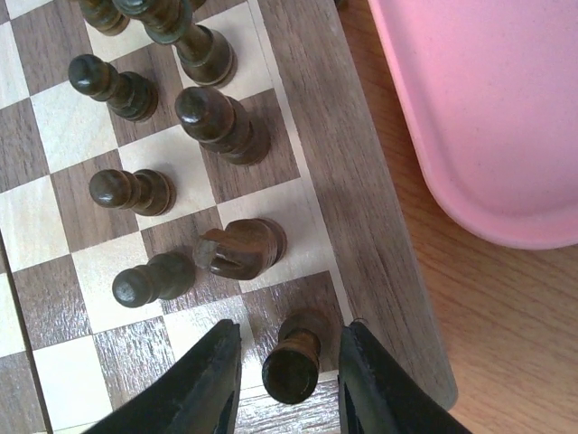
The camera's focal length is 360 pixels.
Question: Estimate the camera's range to the spot at pixel x=39, y=400. (Unit: m) Format: JSON
Answer: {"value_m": 0.133}

Question: Estimate the camera's range to the spot at pixel x=31, y=147. (Unit: m) Format: JSON
Answer: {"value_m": 0.132}

Question: Estimate the camera's range to the spot at pixel x=163, y=321. (Unit: m) Format: JSON
Answer: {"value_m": 0.123}

Question: Estimate the camera's range to the spot at pixel x=511, y=153. (Unit: m) Format: JSON
Answer: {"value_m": 0.120}

